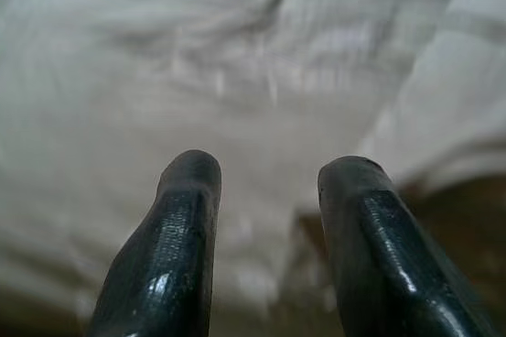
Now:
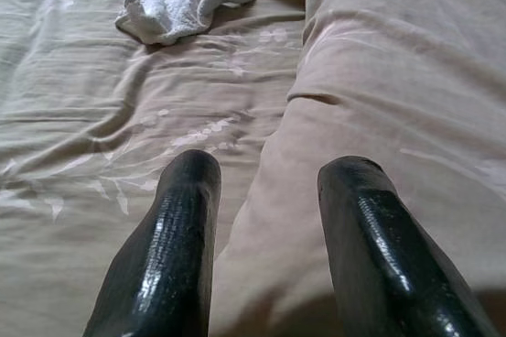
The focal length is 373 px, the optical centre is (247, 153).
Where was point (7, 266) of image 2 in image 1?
[186, 125]
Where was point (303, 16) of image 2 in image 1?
out of view
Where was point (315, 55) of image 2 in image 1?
out of view
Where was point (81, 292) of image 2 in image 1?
[243, 157]
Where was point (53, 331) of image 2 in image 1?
[224, 180]
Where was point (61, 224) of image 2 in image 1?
[225, 100]
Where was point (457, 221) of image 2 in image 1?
out of view
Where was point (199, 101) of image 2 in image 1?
[344, 5]
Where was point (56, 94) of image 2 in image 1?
out of view
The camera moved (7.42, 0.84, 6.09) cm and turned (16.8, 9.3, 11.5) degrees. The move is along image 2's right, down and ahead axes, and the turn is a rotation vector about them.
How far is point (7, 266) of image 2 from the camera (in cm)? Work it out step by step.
Same point in image 1: (186, 125)
Lens distortion: small
Corrected for the turn = (186, 125) rotated by (-16.8, -9.3, -11.5) degrees = (126, 257)
Parallax in x = 126 - 7 = 119 px
Pixels from centre = 126 - 247 = -121 px
Depth = (focal length × move right - pixels from centre × move ahead) / parallax = (373 × 7.42 - (-121) × 6.09) / 119 = (2767.66 - (-736.89)) / 119 = 3504.55 / 119 = 29.5 cm
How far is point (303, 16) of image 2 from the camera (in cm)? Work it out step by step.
Same point in image 1: out of view, so can't triangulate
Estimated depth ≈ 57.4 cm
